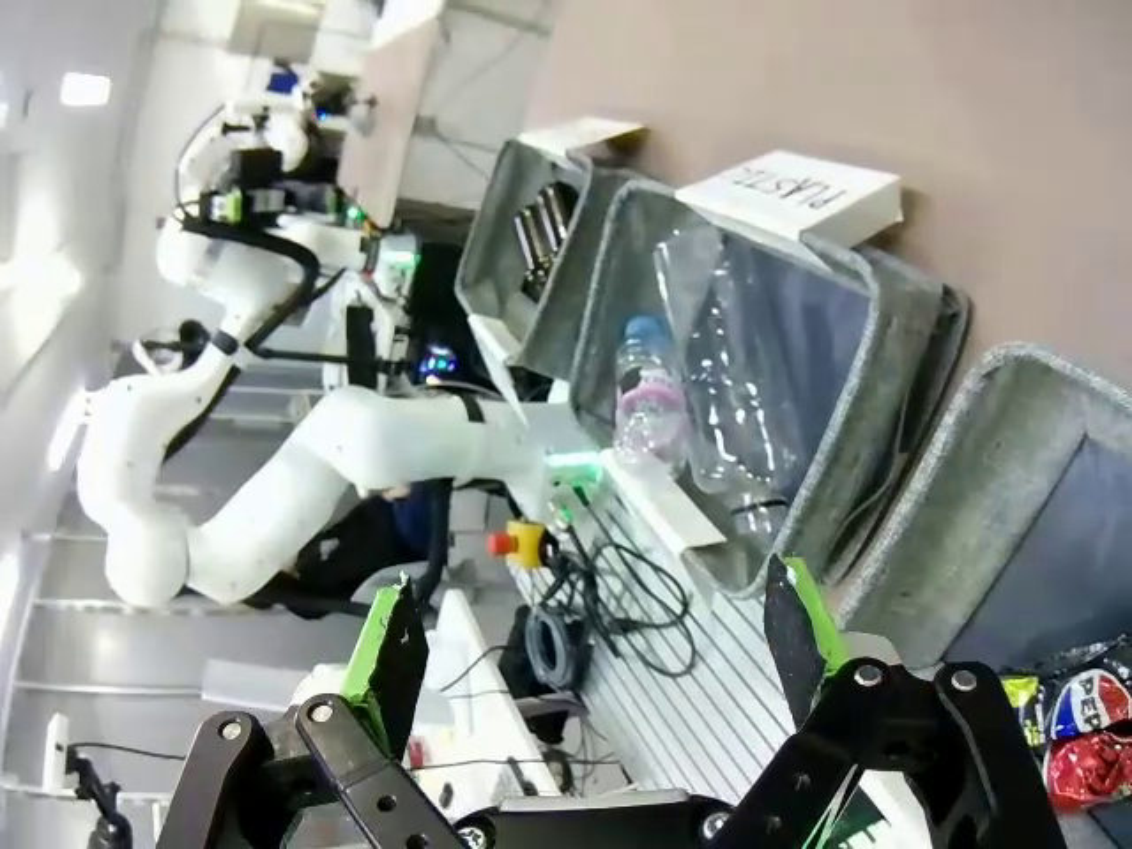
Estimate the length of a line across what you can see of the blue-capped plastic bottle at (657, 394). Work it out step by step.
True size ≈ 4.9 cm
Edges: (618, 394), (681, 394)
Apparent size = 681 − 618 = 63 px
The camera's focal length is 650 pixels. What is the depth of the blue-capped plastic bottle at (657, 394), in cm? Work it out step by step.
Distance from the camera = focal length × true size ÷ apparent size = 650 × 4.9 ÷ 63 = 50.6 cm
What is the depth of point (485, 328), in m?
0.724
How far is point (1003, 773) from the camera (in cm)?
7.5
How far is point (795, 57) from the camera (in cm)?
45.2
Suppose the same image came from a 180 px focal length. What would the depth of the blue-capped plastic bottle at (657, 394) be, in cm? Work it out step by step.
Distance from the camera = focal length × true size ÷ apparent size = 180 × 4.9 ÷ 63 = 14.0 cm
